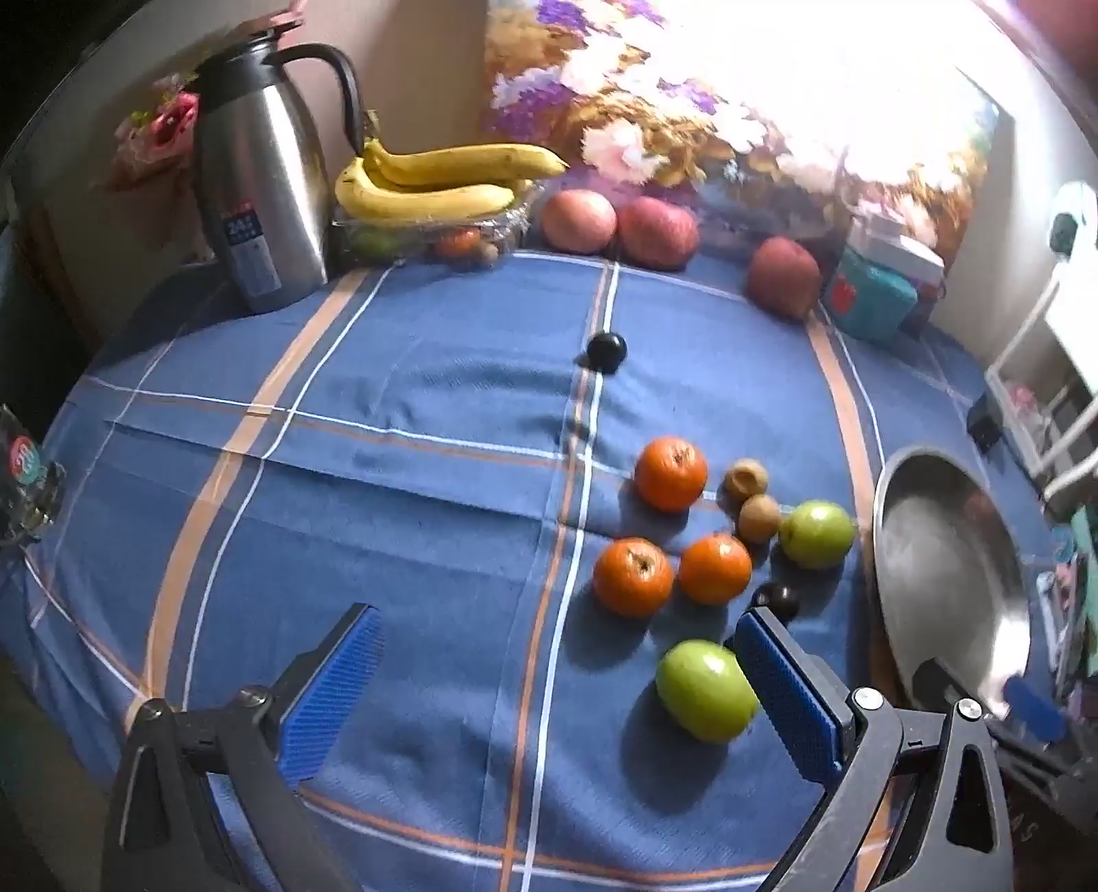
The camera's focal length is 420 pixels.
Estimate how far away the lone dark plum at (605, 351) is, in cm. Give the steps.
Actual size ≈ 2.9 cm
Endpoints: (600, 372), (612, 331)
Size in the image = √((612 − 600)² + (372 − 331)²) = 43 px
Depth = focal length × actual size ÷ size in the image = 420 × 2.9 ÷ 43 = 28.3 cm
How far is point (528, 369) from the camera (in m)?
0.27
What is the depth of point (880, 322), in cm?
32.6
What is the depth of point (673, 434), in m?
0.26
